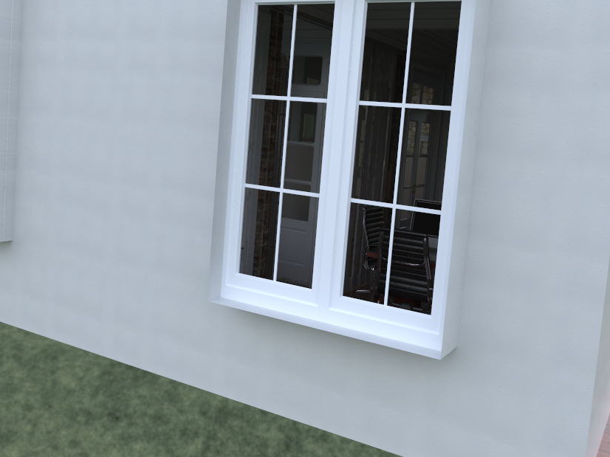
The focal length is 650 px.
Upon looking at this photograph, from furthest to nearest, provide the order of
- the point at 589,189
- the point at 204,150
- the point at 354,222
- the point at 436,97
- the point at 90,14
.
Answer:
the point at 354,222 > the point at 436,97 > the point at 90,14 > the point at 204,150 > the point at 589,189

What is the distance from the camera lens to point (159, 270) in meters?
4.61

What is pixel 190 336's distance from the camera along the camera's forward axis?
4515 millimetres

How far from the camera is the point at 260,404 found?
4.27 m

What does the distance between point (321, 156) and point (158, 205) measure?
9.53 ft

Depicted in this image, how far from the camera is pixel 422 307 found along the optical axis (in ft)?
22.7

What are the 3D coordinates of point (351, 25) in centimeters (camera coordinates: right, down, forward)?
(25, -112, 353)

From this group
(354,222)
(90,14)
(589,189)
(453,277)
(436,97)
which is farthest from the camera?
(354,222)

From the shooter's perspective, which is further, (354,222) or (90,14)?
(354,222)

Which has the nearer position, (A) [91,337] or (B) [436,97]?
(A) [91,337]

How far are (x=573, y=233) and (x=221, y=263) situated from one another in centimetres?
208

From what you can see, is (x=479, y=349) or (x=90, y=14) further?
(x=90, y=14)

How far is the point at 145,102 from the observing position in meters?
4.54

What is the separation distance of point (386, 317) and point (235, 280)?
3.37 feet

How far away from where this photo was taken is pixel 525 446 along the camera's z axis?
341 cm

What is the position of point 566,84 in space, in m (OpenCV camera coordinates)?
(1.28, -0.70, 3.12)

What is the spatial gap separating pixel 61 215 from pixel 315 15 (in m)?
2.75

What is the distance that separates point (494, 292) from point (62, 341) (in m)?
3.41

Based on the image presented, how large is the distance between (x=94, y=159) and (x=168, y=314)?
1.27 meters

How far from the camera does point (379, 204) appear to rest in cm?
359

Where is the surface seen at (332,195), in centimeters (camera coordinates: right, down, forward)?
(16, -19, 369)

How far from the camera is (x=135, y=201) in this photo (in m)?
4.67

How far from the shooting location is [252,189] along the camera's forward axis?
558 centimetres
